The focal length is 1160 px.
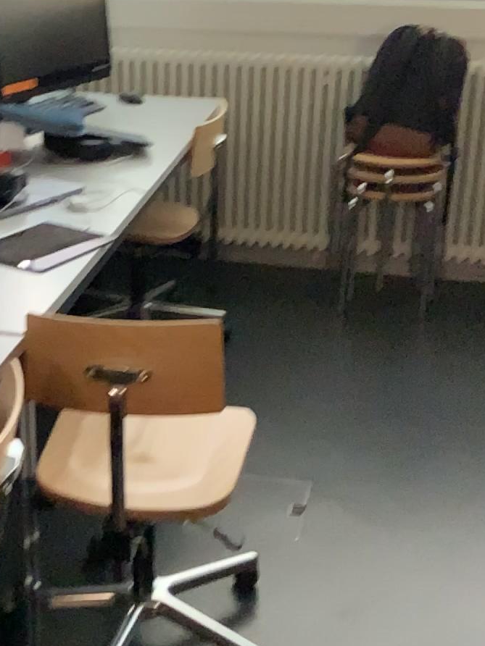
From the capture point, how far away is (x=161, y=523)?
2.26 m

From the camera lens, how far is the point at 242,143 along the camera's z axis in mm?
4428

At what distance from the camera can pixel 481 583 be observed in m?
2.68

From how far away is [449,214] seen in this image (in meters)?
4.45

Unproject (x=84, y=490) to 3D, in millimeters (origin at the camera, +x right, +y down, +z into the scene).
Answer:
(-304, 324, 2227)

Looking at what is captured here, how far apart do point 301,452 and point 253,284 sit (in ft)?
4.38

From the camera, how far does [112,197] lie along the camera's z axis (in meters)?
2.86

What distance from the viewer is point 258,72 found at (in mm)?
4349

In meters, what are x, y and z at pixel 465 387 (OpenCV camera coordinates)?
(0.68, 0.20, 3.64)

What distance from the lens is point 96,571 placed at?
2.62 meters

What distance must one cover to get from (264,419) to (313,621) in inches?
38.0

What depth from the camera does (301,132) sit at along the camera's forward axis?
4.37m

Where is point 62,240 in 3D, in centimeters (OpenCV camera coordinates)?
(-40, -18, 255)

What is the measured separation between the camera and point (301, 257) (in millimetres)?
4520
